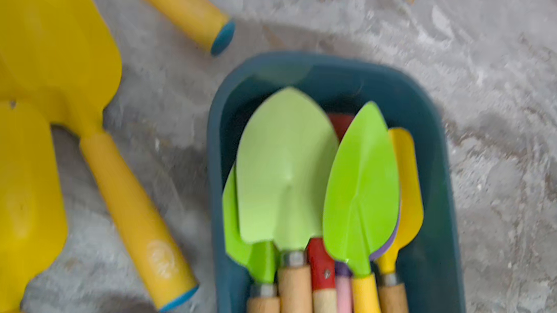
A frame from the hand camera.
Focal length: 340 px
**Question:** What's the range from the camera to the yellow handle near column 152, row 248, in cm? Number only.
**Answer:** 18.6

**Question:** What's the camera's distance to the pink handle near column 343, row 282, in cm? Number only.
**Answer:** 24.5

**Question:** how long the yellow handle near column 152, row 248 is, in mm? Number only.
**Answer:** 100

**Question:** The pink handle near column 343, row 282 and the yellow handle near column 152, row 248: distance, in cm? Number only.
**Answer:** 12.5

